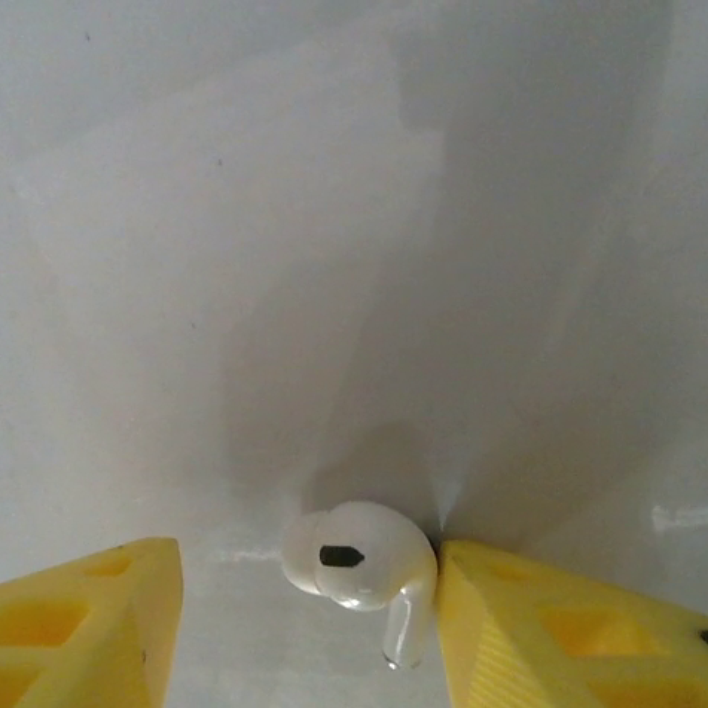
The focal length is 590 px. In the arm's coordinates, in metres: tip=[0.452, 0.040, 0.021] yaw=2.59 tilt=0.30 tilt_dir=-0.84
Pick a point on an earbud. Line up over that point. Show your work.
Earbud: pixel (357, 554)
Going straight down, the gripper lands at: (308, 565)
Gap right in the image ≈ 0.009 m
Gap up in the image ≈ 0.012 m
Image right, in the arm's axes = (cos(yaw), sin(yaw)) = (cos(2.59), sin(2.59)) = (-0.852, 0.524)
Image up, in the arm's axes = (-sin(yaw), cos(yaw)) = (-0.524, -0.852)
Move = gap right × image right + gap up × image up = 0.009 × (-0.852, 0.524) + 0.012 × (-0.524, -0.852) = (-0.014, -0.006) m
New position = tip + move = (0.452, 0.040) + (-0.014, -0.006) = (0.438, 0.034) m
Distance to move = √((-0.014)² + (-0.006)²) = 0.015 m
Lined up already (within 0.02 m)? 0.015 < 0.02, so yes
